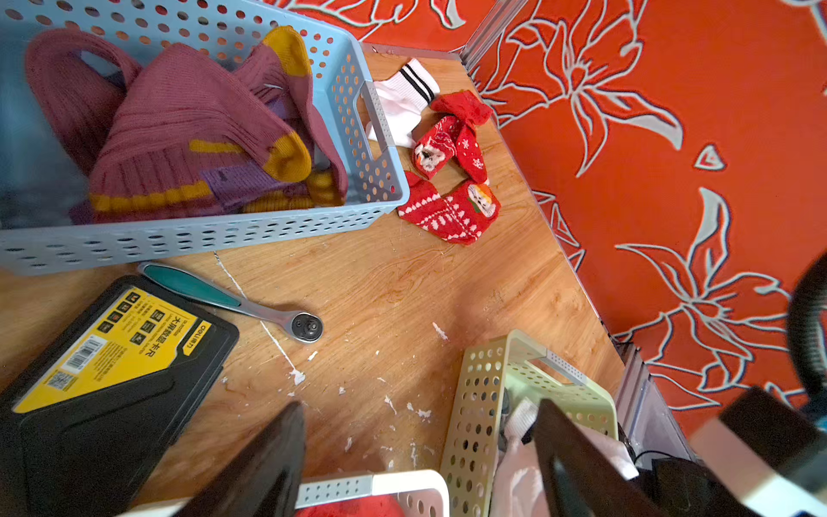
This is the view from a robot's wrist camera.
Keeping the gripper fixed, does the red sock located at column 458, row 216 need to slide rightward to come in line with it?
no

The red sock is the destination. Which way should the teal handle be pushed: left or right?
right

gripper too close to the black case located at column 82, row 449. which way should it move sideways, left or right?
right

